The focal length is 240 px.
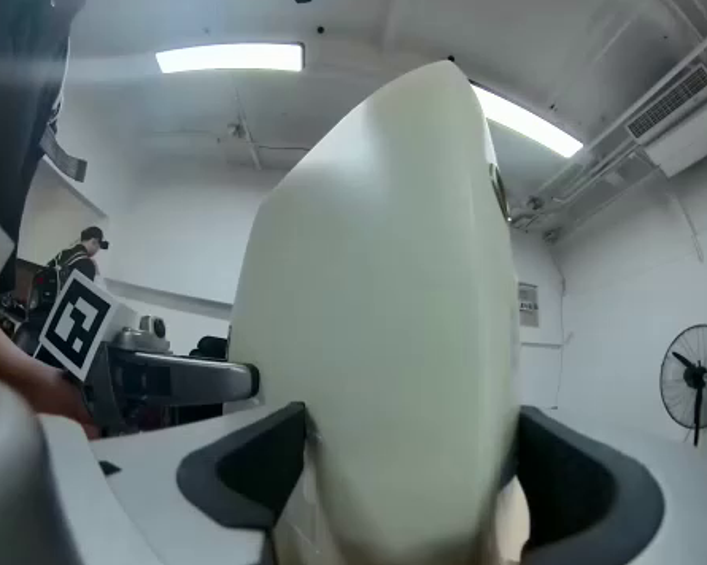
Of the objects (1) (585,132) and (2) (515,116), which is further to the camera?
(1) (585,132)

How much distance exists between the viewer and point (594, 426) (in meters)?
1.471

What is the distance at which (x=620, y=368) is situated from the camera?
54.26 inches

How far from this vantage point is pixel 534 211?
231.3 centimetres

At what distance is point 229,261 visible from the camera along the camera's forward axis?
7.719 ft

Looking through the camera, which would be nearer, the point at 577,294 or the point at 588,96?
the point at 588,96

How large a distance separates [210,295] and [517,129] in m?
2.994

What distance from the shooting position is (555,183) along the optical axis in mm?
1946

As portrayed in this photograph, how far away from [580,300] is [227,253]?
3987 millimetres

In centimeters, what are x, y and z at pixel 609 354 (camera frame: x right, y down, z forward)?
(258.5, 75.3, 154.5)

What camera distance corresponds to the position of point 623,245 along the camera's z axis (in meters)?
1.547

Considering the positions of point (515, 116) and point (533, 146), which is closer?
point (515, 116)

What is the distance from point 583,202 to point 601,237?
1.637ft

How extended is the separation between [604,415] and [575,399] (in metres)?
0.414

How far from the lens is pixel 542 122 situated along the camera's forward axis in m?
1.187

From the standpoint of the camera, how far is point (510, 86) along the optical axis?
1.419 meters

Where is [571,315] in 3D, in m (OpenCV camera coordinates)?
(2.622, 0.393, 2.164)
